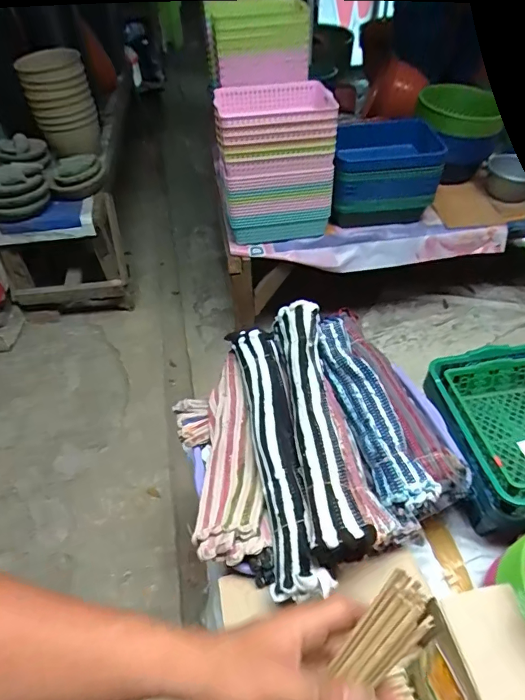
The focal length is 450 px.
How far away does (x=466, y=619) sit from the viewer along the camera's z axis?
2.001 feet

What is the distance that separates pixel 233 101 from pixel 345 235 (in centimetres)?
55.4

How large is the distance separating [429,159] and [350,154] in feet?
0.82

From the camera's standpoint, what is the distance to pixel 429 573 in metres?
0.78

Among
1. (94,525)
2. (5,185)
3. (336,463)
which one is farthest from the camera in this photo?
(5,185)

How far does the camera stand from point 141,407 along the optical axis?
153.2 cm

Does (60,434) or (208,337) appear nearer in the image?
(60,434)

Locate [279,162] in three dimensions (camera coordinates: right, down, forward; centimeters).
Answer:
(5.0, -55.7, 133.1)

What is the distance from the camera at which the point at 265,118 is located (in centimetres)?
125.2

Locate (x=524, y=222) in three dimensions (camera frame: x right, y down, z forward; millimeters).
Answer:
(893, -435, 1527)

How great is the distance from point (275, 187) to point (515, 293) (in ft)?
3.75

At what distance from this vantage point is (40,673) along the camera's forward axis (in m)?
0.28

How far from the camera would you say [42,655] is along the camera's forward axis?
0.28 m

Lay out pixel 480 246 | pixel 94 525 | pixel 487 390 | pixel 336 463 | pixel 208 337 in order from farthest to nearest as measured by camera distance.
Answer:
pixel 208 337 > pixel 480 246 > pixel 94 525 > pixel 487 390 > pixel 336 463

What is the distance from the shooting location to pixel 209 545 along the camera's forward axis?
0.65 m

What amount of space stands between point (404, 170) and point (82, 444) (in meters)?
1.37

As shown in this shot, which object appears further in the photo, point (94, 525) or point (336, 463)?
point (94, 525)

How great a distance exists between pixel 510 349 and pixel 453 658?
575mm

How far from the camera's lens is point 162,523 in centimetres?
127.1

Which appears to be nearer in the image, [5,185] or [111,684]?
[111,684]

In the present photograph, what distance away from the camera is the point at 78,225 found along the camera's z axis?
5.111ft

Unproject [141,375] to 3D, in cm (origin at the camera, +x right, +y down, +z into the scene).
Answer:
(-45.1, 9.6, 167.2)

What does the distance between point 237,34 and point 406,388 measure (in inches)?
44.42
